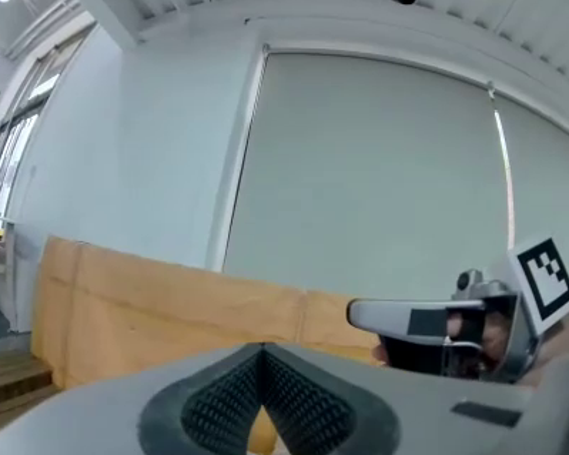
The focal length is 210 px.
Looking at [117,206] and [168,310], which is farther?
[117,206]

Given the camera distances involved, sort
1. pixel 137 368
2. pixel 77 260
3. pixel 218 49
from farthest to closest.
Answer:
pixel 218 49 → pixel 77 260 → pixel 137 368

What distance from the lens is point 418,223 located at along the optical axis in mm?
1070

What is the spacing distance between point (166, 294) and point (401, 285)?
1.12 m

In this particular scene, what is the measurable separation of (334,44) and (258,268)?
62.15 inches

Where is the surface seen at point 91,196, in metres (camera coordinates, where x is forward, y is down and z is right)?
(1.030, -0.209, -1.194)

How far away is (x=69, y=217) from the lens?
1.02 meters

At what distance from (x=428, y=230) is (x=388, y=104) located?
2.612ft

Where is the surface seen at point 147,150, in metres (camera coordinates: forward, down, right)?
(1.049, -0.453, -0.774)

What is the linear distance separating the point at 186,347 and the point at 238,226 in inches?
25.30

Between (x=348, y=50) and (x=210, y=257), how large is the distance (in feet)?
5.32

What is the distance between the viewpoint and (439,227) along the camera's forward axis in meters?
1.06

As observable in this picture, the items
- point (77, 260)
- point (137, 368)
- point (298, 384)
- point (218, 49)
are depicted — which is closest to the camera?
point (298, 384)

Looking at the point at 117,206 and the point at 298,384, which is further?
the point at 117,206

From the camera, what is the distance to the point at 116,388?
0.05m

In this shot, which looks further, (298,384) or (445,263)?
(445,263)

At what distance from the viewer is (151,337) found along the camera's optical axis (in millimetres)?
792

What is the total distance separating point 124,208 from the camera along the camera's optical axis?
99.0 centimetres

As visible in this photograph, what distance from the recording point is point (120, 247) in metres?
0.95

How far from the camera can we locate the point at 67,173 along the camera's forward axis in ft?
3.60

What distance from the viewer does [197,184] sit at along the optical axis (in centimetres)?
97.6

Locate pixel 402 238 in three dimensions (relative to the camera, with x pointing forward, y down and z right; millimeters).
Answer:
(1061, 56, 613)

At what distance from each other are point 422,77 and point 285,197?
1.34 metres
